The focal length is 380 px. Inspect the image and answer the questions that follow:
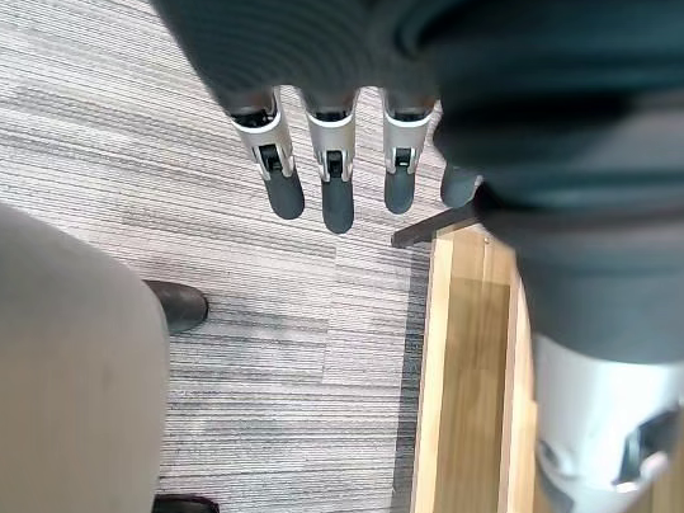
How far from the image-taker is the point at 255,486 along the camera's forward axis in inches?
19.58

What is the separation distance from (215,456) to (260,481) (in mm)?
72

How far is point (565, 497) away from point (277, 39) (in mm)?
93

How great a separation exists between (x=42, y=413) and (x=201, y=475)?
0.446m

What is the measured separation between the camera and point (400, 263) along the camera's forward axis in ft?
1.988

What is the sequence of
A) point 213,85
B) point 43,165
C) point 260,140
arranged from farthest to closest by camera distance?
point 43,165, point 260,140, point 213,85

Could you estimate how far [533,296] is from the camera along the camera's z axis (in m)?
0.058

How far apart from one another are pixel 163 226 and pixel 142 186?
5.5 centimetres

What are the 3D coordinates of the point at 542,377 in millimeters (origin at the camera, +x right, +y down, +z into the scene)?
(34, 21, 63)

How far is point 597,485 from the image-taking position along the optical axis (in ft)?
0.204

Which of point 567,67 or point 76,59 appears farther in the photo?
point 76,59

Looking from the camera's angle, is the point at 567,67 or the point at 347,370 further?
the point at 347,370

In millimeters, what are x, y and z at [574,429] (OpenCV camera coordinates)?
(38, 29, 61)

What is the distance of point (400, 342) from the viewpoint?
59.2 centimetres

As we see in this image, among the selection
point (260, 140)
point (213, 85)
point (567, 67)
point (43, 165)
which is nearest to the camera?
point (567, 67)

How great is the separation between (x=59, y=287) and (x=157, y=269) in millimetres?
382

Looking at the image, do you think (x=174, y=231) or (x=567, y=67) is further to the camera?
(x=174, y=231)

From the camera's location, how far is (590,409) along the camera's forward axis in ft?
0.189

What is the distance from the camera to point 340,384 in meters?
0.550

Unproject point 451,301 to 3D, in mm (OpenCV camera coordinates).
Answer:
(150, 62, 519)

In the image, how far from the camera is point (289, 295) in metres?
0.539

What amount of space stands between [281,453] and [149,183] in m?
0.395

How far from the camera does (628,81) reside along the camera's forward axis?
3.9 cm
